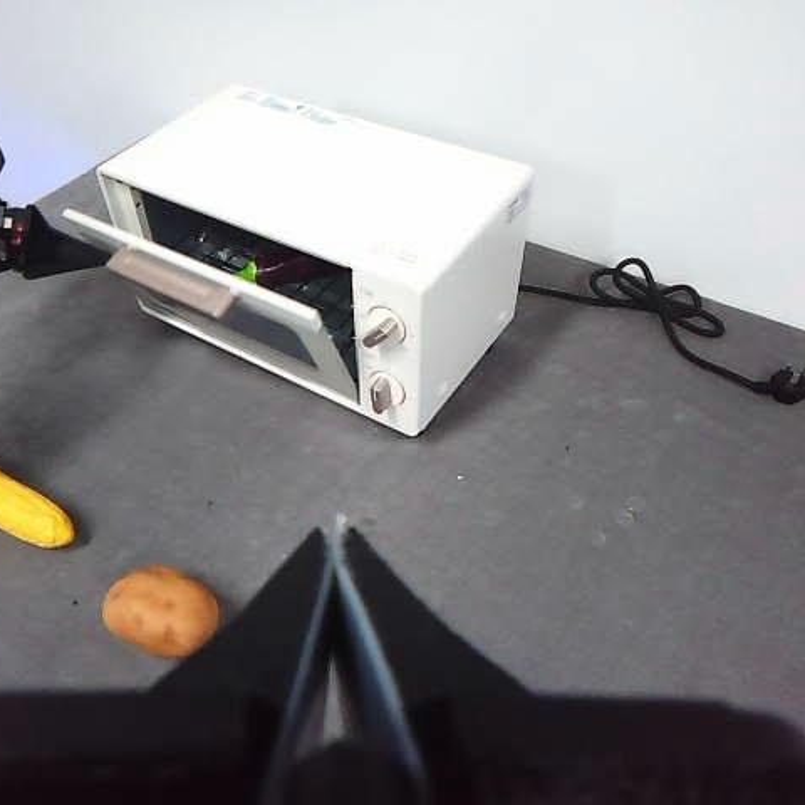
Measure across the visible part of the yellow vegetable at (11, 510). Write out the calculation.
Physical size ≈ 4.2 cm
Edges: (1, 528), (26, 485)
Size in pixels = √((26 − 1)² + (528 − 485)²) = 50 px
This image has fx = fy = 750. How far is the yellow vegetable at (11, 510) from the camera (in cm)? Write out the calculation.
Distance from the camera = focal length × physical size / size in pixels = 750 × 4.2 / 50 = 63.0 cm
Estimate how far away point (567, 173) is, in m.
0.85
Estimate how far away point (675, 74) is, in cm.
72.2
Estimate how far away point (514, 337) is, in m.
0.83
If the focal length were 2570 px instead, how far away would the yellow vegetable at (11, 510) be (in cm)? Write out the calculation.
Distance from the camera = focal length × physical size / size in pixels = 2570 × 4.2 / 50 = 215.9 cm
